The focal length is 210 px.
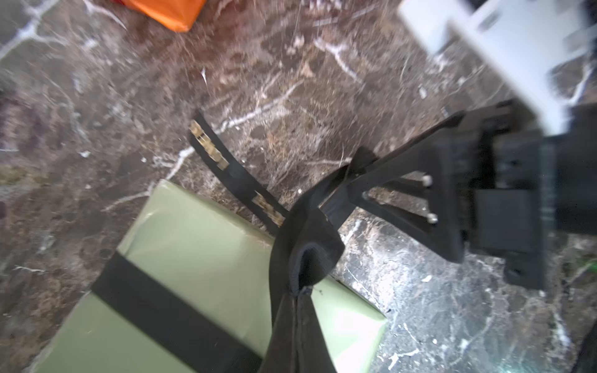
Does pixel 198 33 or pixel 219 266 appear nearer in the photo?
pixel 219 266

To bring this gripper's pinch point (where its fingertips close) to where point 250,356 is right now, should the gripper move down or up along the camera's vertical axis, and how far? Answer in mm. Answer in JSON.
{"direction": "down", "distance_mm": 40}

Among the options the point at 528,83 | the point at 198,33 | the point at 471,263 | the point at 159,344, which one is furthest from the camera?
the point at 198,33

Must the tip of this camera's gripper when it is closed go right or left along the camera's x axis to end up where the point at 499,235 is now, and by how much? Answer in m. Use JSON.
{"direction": "right", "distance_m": 0.087}

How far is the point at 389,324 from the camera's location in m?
0.19

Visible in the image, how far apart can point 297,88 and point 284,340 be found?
0.703 ft

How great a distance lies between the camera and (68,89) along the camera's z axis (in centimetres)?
21.4

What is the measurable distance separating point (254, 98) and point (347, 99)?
9.9 centimetres

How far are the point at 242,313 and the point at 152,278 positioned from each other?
2.30 inches

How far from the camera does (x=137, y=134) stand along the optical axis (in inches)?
8.22

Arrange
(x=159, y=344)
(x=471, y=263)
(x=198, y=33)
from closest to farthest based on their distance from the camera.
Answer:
(x=159, y=344)
(x=471, y=263)
(x=198, y=33)

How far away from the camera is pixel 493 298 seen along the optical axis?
196mm

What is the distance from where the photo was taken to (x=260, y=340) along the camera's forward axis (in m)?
0.12

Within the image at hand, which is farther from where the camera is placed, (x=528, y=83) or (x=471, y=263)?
(x=471, y=263)

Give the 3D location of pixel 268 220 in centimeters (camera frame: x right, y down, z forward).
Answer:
(-2.6, 3.1, 19.9)

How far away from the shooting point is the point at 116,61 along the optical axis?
22.2 cm

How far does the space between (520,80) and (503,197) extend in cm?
4.7

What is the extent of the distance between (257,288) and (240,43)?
23.4 cm

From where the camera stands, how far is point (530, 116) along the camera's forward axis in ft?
0.29

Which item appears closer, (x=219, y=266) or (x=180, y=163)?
(x=219, y=266)

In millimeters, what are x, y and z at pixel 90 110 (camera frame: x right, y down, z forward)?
(-208, -72, 211)

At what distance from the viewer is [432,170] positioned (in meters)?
0.11

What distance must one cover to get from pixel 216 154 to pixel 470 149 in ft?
0.64

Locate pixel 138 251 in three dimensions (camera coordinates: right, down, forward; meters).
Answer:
(-0.097, 0.038, 0.129)

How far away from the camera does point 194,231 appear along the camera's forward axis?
0.13 meters

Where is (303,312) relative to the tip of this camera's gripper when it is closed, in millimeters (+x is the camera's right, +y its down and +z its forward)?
(3, -5, -15)

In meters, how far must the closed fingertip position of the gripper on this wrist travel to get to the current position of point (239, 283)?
0.05
